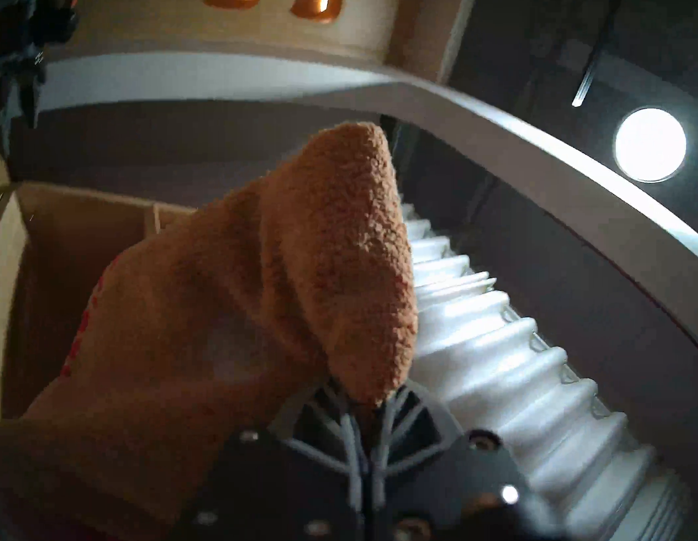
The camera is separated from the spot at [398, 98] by 1.9 m.
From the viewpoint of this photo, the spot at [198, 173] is 2.2 m away.
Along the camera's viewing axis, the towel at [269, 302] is 0.1 m out.
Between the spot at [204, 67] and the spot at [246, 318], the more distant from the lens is the spot at [204, 67].
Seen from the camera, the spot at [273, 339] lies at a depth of 0.1 m.
